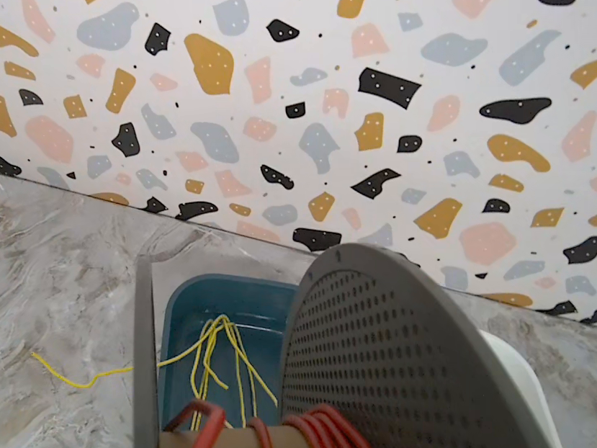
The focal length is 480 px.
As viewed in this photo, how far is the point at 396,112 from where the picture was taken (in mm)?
501

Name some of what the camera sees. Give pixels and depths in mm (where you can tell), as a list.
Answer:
- grey spool (414, 421): 116 mm
- yellow-green wires (208, 345)

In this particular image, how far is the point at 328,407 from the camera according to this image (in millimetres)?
149

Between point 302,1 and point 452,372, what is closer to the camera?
point 452,372

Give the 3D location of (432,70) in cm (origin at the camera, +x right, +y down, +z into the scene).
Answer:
(10.3, -11.8, 47.3)

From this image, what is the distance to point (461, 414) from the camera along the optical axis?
4.07 inches

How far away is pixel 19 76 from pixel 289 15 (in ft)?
0.901

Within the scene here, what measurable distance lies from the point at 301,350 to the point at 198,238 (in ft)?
1.302

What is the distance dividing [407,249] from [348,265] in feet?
1.585

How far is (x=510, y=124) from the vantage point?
0.511 m

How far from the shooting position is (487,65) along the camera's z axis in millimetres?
472

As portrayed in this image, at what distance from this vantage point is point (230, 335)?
0.437 metres

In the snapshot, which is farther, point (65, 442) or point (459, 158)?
point (459, 158)

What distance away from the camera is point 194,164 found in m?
0.539

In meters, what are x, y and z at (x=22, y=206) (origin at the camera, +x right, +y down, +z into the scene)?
(-0.318, -0.022, 0.508)

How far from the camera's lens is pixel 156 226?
55.2 centimetres

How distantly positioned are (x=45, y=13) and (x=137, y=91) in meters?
0.107

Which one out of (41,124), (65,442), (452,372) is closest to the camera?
(452,372)
